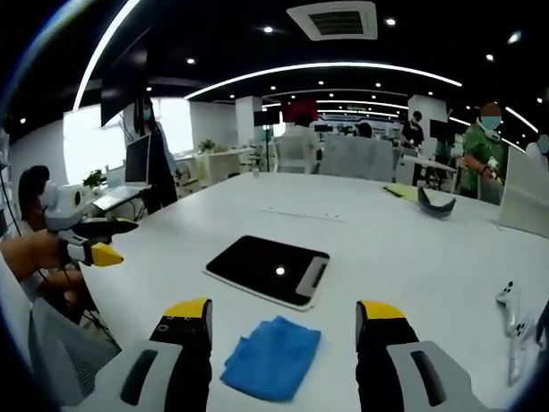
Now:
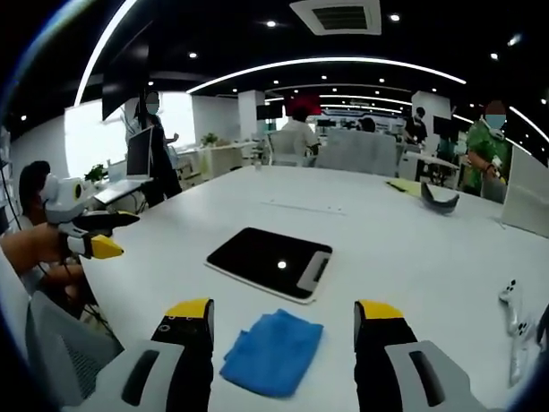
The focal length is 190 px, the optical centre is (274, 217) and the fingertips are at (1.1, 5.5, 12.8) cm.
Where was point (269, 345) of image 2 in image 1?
[268, 351]
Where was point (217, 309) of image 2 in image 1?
[215, 311]
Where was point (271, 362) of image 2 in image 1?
[271, 367]
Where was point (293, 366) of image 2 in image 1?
[291, 372]
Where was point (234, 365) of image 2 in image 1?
[234, 371]
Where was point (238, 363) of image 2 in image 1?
[238, 368]
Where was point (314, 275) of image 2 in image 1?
[313, 281]
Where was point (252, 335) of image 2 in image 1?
[251, 341]
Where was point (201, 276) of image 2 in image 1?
[199, 282]
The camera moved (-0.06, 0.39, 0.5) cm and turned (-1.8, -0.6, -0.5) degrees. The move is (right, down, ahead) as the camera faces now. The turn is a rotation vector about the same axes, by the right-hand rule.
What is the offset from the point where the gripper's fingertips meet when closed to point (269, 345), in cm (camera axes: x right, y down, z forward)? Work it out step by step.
Same point in image 1: (268, 351)
Lens distortion: too large to triangulate
Depth ≈ 19.9 cm
Right of the camera ≈ -0.6 cm
Down from the camera ≈ 16.2 cm
From the fingertips = (right, down, depth) − fingertips = (-0.6, 16.2, 19.9) − (1.1, 5.5, 12.8) = (-1.7, 10.7, 7.1) cm
Between the fingers? no
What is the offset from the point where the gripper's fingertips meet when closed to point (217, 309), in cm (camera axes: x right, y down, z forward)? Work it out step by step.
Same point in image 1: (215, 311)
Lens distortion: too large to triangulate
Depth ≈ 26.6 cm
Right of the camera ≈ -9.1 cm
Down from the camera ≈ 14.6 cm
From the fingertips = (right, down, depth) − fingertips = (-9.1, 14.6, 26.6) − (1.1, 5.5, 12.8) = (-10.2, 9.1, 13.8) cm
Between the fingers? no
